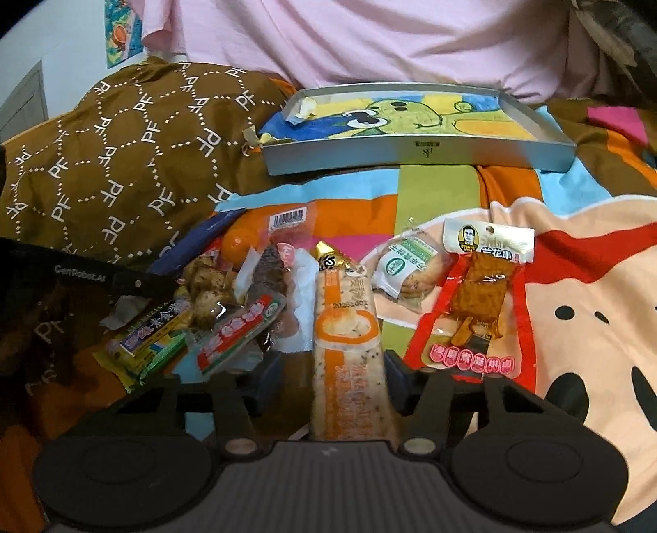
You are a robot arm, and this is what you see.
### which one is more distant the bright patchwork cartoon sheet at x=464, y=192 or the point at x=93, y=327
the bright patchwork cartoon sheet at x=464, y=192

### closer to camera: the red tofu pack at x=476, y=303 or the long orange-and-white stick pack at x=348, y=340?
the long orange-and-white stick pack

### What depth does the camera see the grey tray at x=423, y=149 at?
10.5 in

### What's the depth of the point at x=559, y=121 in this frame?
10.3 in

### How far away from the viewer does the yellow-green bar at x=148, y=340 sit?
7.3 in

### Compared with the point at x=283, y=140, is the point at x=478, y=260 farther from the camera? Answer yes or no.
no

### The point at x=427, y=179: more than 4.9 in from the lens or not? Answer yes or no.
yes

